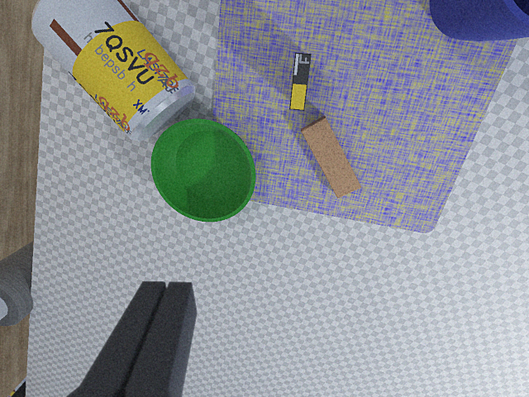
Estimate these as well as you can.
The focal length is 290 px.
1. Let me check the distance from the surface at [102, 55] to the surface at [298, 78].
Roughly 0.15 metres.
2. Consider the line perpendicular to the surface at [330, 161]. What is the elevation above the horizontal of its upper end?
Roughly 90 deg.
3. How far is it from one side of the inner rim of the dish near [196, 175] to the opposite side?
Roughly 0.10 metres.
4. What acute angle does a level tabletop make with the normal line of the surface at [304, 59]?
Roughly 89 deg.
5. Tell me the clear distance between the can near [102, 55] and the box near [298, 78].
Roughly 0.09 metres.
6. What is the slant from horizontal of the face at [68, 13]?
Roughly 18 deg.
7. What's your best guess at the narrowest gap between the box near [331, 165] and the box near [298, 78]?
Roughly 0.02 metres.
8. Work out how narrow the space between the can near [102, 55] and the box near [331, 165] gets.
Roughly 0.10 metres.
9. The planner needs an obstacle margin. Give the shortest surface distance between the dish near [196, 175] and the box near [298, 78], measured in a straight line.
Roughly 0.05 metres.
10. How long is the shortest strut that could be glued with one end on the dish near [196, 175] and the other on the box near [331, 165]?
Roughly 0.05 metres.
